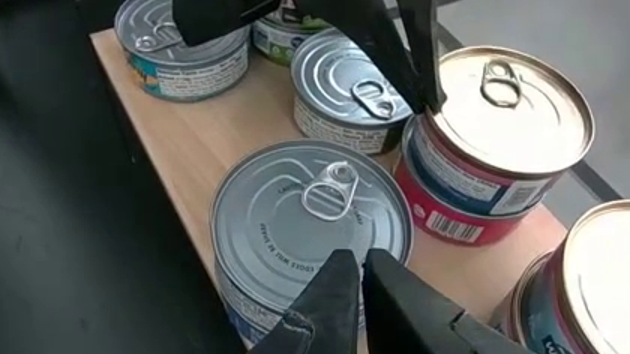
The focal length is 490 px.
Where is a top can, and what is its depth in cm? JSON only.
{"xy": [512, 119], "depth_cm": 23.8}
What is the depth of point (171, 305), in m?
0.393
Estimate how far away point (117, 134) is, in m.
0.481
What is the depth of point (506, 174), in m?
0.224
